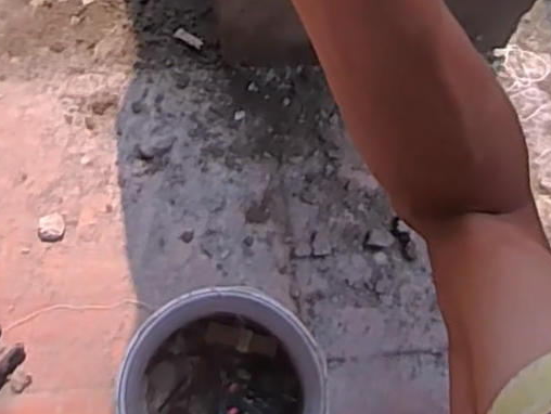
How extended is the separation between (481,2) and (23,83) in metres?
0.592

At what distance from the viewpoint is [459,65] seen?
0.316 m

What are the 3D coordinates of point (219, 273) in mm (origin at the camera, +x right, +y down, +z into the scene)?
(-68, 79, 829)

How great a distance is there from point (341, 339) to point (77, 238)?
338mm

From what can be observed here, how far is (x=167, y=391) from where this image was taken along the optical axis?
0.774m

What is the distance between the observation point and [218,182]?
865mm

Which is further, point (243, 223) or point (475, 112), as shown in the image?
point (243, 223)

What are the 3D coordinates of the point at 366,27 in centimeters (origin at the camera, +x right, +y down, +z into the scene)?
(3.7, -7.4, 28.1)

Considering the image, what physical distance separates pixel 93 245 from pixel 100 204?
2.07 inches

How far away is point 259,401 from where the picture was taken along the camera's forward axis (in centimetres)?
72.1

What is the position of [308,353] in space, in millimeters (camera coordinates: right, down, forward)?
(28, 130, 625)

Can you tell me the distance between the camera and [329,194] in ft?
2.851

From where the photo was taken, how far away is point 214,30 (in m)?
0.882

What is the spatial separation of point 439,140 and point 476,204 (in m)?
0.048

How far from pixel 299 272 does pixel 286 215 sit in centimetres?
7.5

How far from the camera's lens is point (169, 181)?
857mm

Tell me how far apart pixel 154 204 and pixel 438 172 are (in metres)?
0.535

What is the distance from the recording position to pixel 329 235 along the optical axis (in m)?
0.855

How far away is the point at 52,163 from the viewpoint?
0.853m
